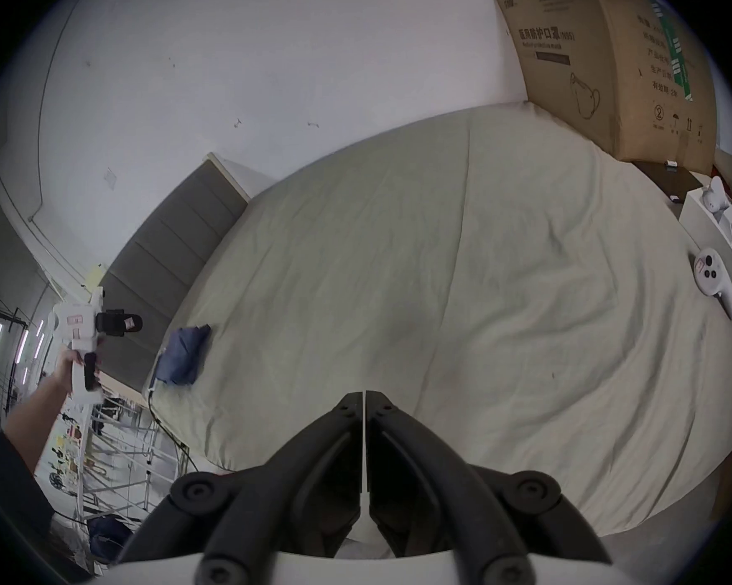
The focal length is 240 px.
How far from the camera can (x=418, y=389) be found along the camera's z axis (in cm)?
24.0

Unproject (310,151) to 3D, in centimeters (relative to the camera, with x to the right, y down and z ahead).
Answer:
(-25.9, -67.2, 97.9)

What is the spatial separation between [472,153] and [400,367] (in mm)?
518

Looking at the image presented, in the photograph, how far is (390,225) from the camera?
42.9 centimetres

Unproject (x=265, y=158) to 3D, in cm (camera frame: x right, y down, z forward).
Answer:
(-51.0, -68.8, 102.2)

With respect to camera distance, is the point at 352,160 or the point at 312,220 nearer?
the point at 312,220

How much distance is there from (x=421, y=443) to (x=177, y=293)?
3.512 ft

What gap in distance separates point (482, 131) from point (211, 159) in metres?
1.278

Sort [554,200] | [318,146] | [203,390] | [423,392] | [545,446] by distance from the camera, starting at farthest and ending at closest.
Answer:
[318,146] → [203,390] → [554,200] → [423,392] → [545,446]

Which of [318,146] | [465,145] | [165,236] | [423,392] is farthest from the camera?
[318,146]

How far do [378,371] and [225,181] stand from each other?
1302 millimetres

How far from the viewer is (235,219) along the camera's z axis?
109.7cm

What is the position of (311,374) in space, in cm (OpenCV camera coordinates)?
(-7.6, 11.4, 31.2)

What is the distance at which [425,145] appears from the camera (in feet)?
1.955

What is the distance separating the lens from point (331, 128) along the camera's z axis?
883 millimetres

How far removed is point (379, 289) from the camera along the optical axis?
348 mm

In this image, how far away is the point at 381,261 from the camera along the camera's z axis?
382 millimetres

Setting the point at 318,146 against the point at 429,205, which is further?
the point at 318,146

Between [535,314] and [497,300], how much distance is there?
0.049 m

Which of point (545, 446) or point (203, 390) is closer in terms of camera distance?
point (545, 446)

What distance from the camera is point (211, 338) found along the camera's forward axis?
50.0 centimetres

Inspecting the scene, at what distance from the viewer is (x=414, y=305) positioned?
30.5 cm

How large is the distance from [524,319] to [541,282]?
5.8cm
